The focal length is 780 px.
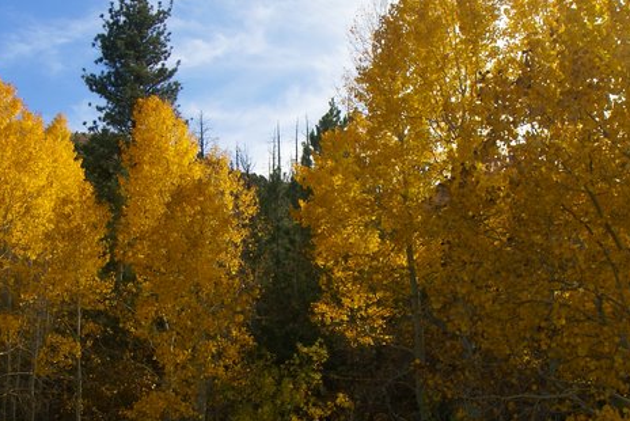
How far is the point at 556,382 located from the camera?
767cm

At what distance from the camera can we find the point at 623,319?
709 centimetres

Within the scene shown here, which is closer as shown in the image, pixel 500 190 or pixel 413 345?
pixel 500 190

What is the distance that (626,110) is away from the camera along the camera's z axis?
698 centimetres

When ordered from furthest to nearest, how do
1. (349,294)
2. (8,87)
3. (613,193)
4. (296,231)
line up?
1. (296,231)
2. (8,87)
3. (349,294)
4. (613,193)

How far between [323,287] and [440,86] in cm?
416

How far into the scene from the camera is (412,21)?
1145 cm

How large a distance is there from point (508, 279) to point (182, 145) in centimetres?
1210

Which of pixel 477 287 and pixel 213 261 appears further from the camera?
pixel 213 261

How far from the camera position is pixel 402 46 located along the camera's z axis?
11.5 meters

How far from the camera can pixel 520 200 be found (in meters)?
7.38

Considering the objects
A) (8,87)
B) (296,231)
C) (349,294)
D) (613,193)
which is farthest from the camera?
(296,231)

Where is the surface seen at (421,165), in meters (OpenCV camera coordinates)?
(1.53, -0.64, 11.41)

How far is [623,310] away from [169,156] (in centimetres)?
1229

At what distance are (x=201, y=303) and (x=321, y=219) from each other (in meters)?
2.81

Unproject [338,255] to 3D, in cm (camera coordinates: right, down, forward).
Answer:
(39, 77, 1299)

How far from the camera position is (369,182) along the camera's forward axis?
11720 mm

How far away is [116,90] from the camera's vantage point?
2481 centimetres

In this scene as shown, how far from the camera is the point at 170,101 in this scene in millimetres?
24802

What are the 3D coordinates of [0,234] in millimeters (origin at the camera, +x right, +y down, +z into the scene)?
(-6218, 480, 15217)

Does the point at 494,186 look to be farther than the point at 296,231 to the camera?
No

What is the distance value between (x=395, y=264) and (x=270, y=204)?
34.7 feet

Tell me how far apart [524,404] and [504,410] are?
0.36 m
